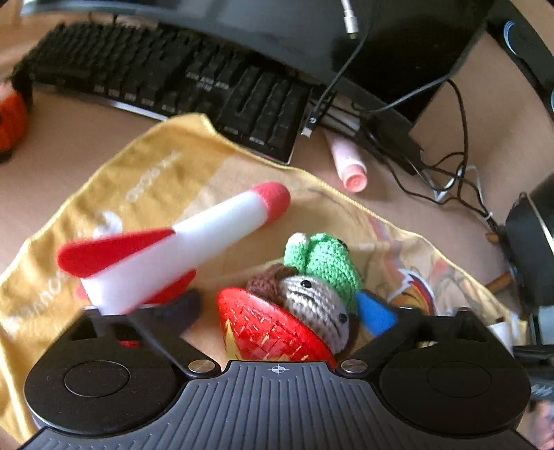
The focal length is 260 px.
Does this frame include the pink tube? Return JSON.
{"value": true}
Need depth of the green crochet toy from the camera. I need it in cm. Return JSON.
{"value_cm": 16.5}
